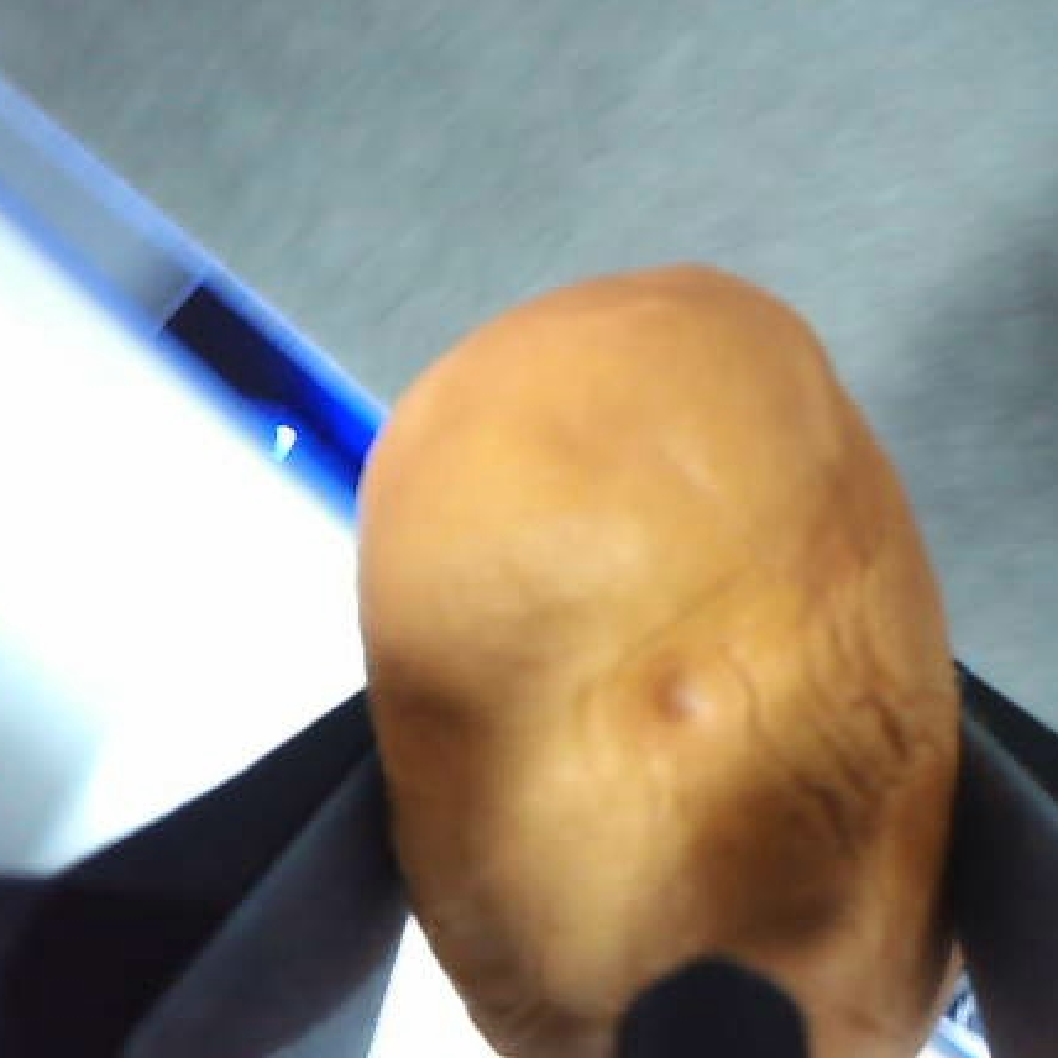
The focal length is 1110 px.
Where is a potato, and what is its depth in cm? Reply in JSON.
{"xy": [656, 735], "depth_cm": 8.6}
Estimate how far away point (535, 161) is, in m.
0.291
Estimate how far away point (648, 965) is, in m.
0.086
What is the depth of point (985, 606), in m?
0.300
